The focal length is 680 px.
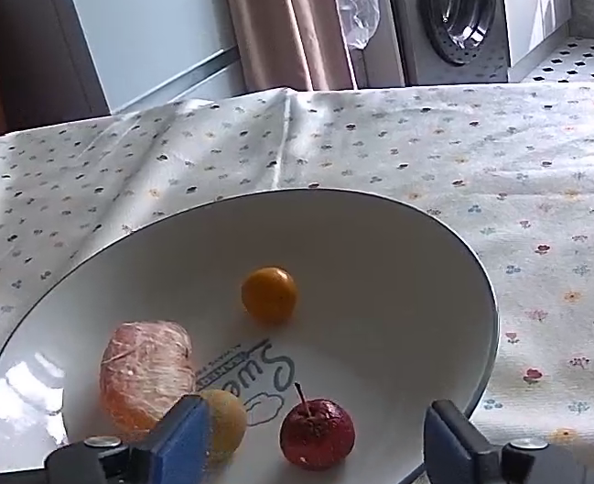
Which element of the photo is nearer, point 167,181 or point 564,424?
point 564,424

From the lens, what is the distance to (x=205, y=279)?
0.33m

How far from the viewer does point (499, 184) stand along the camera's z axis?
374mm

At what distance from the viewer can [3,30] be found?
3.742ft

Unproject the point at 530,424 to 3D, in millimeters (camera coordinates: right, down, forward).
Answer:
(83, 65, 227)

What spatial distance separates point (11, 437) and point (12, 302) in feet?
0.52

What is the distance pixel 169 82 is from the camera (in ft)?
3.90

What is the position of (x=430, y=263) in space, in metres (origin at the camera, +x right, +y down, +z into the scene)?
(0.055, 0.009, 0.277)

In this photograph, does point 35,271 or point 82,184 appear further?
point 82,184

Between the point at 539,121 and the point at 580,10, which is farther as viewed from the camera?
the point at 580,10

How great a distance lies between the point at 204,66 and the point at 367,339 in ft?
3.47

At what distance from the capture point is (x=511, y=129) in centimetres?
43.2

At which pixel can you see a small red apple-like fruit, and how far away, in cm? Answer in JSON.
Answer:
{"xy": [316, 433], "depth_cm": 22.8}

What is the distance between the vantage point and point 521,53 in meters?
2.23

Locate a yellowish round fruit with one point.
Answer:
[227, 421]

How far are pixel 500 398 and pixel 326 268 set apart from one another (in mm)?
103

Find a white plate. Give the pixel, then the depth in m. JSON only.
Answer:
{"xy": [387, 240], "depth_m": 0.299}

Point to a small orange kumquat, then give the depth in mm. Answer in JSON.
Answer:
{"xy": [270, 293], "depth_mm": 301}

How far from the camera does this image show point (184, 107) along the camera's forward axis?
0.58 metres

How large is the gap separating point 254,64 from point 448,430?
125.7 centimetres

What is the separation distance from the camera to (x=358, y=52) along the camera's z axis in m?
1.57

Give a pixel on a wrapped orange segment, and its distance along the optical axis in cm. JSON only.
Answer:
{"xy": [149, 364], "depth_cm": 27.5}
